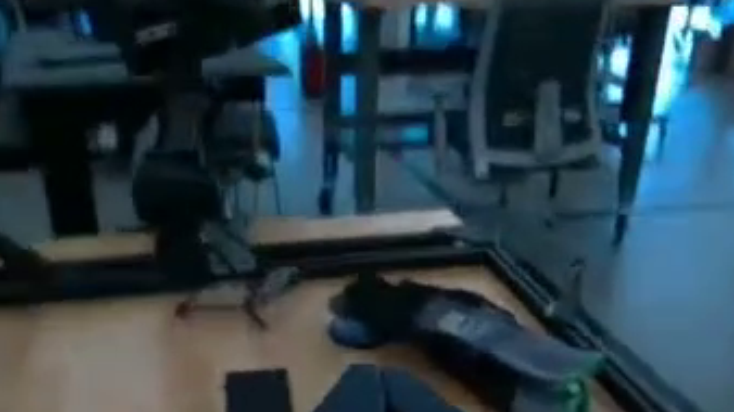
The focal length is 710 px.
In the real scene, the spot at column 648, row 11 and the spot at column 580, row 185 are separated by 112.6cm, point to point.
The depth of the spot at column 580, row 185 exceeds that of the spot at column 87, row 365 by 348.8cm.
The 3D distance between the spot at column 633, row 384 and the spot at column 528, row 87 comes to 236.3cm.
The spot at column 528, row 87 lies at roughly 288.7cm from the camera.
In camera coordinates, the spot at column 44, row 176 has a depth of 105.9cm.
